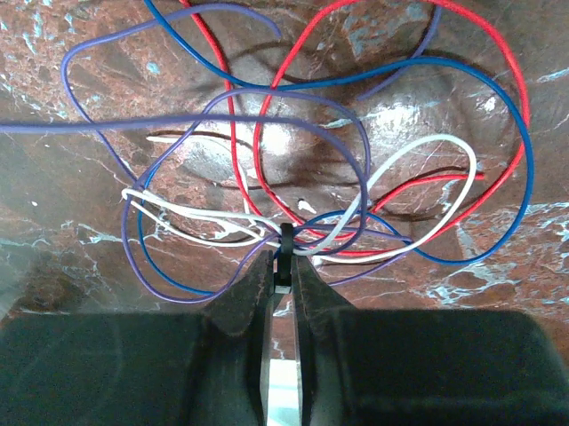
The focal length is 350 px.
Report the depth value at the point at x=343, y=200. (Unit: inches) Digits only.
6.4
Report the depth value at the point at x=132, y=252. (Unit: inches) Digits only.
8.8
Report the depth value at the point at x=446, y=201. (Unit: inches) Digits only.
6.0
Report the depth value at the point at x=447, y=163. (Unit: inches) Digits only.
5.5
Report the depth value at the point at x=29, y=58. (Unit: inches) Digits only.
5.3
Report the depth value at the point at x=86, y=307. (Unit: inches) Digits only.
11.8
